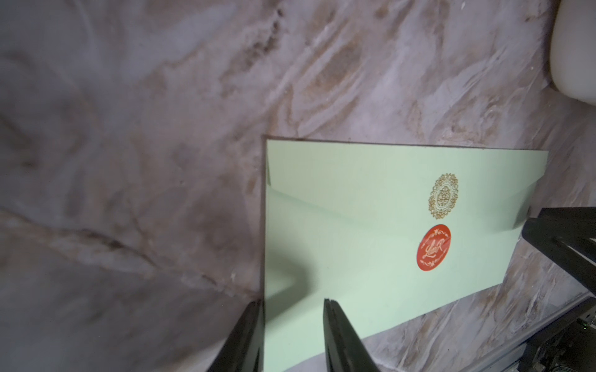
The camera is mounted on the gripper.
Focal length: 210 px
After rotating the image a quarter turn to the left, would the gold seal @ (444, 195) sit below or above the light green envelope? Above
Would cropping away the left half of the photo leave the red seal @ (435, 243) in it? Yes
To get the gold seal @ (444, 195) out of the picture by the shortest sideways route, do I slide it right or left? Right
